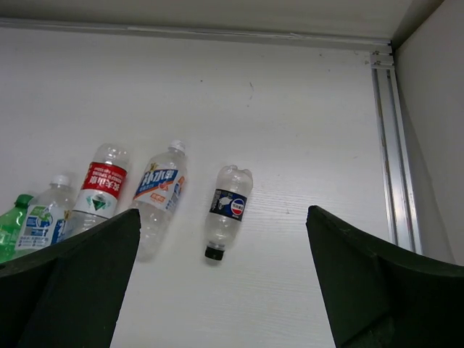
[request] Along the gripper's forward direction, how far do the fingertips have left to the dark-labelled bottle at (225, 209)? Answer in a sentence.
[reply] The fingertips would draw even with the dark-labelled bottle at (225, 209) after a forward move of 170 millimetres.
